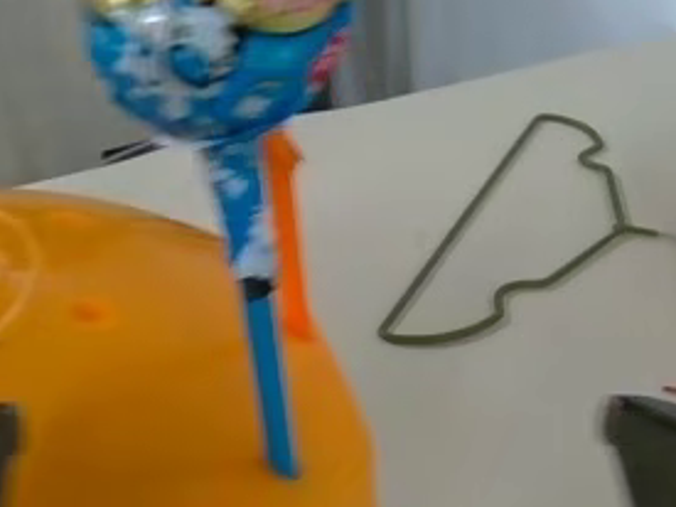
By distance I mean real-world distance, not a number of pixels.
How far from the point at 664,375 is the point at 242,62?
375mm

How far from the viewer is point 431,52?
1171 millimetres

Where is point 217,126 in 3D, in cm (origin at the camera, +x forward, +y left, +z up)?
(10.1, 1.2, 1.3)

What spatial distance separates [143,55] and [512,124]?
0.59m

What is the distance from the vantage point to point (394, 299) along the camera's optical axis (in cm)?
49.9

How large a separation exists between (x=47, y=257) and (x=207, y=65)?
67mm

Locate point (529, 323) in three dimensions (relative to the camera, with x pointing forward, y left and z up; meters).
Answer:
(0.471, -0.091, -0.034)

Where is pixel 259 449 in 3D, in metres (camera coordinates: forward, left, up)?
(0.129, 0.011, -0.026)

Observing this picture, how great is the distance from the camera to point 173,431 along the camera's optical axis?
128 millimetres

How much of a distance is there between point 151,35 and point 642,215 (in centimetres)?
48.8

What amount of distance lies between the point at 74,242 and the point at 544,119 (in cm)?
55.0

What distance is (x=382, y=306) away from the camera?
19.43 inches

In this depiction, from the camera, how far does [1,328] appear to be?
0.446 ft

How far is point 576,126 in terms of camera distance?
2.144ft

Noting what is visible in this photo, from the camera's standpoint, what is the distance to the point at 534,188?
1.922 ft

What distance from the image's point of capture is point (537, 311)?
478 millimetres

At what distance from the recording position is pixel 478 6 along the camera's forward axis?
3.449ft
